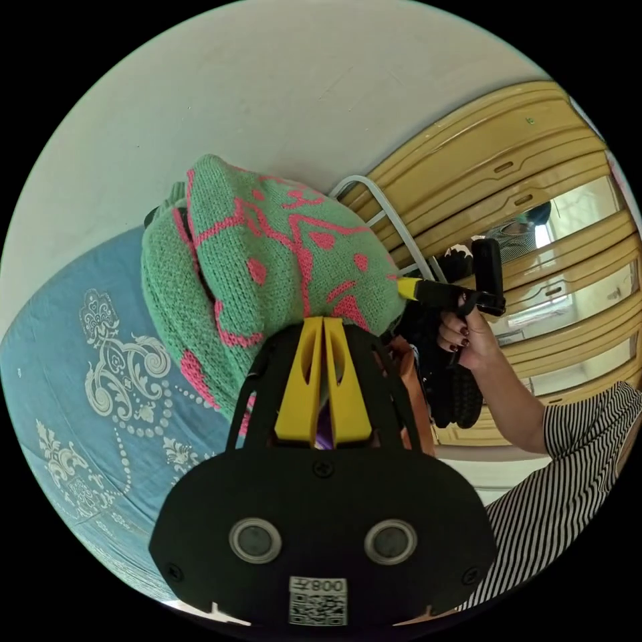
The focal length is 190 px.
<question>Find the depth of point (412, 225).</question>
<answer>58 cm</answer>
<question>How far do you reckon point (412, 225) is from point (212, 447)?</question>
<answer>87 cm</answer>
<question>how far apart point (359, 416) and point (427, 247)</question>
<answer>71 cm</answer>
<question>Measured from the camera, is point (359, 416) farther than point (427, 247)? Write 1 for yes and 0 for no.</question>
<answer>0</answer>
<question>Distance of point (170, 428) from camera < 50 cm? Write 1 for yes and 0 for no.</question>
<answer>1</answer>
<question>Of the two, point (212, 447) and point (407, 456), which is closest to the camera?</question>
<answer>point (407, 456)</answer>
